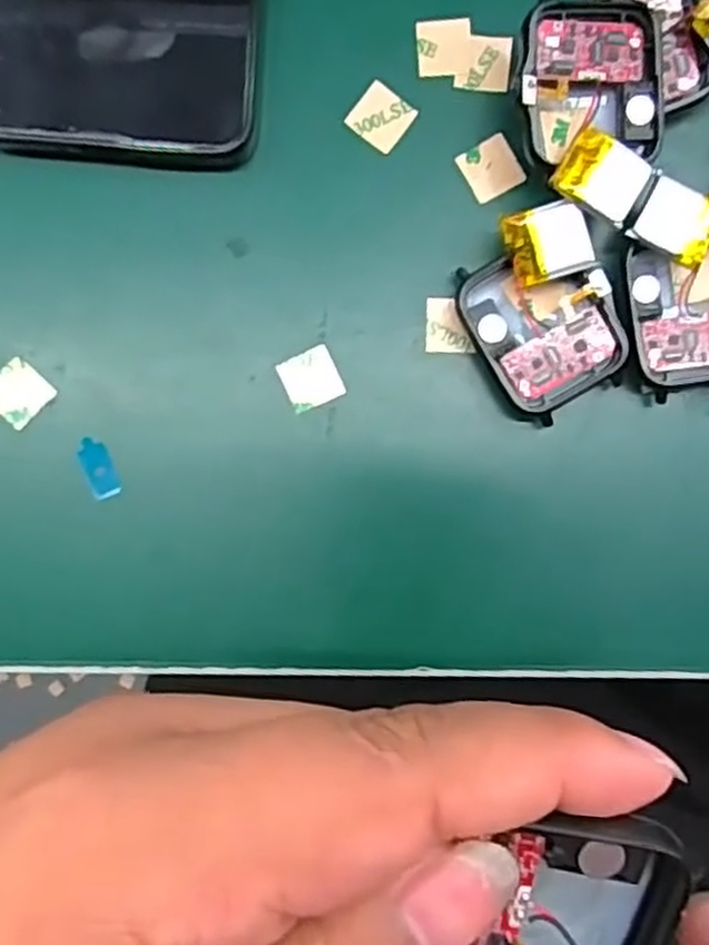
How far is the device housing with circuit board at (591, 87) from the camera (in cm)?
21.8
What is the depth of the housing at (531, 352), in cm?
22.8
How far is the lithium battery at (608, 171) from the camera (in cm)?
21.1
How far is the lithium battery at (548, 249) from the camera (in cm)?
21.9
